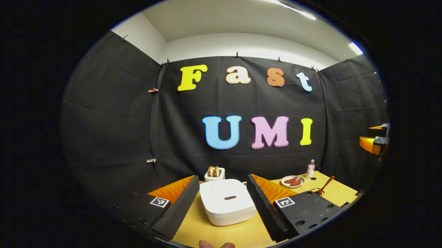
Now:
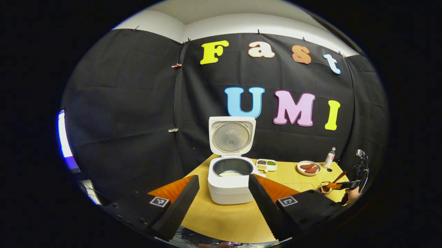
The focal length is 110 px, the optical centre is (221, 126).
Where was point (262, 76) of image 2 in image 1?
[239, 103]
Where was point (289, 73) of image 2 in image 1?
[264, 99]
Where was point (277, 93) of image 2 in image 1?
[253, 119]
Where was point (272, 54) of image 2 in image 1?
[249, 80]
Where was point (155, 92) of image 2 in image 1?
[132, 118]
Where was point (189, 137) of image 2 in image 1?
[168, 167]
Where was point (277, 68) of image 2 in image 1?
[253, 94]
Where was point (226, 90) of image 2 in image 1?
[203, 119]
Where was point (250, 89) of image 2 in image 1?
[227, 118]
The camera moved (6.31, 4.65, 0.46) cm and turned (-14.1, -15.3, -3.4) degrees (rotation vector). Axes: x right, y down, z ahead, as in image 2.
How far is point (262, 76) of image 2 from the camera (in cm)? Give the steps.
In image 1: (239, 103)
Lens distortion: too large to triangulate
Depth by eye ≈ 75.7 cm
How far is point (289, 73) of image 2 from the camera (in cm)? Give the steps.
In image 1: (264, 99)
Lens distortion: too large to triangulate
Depth by eye ≈ 66.1 cm
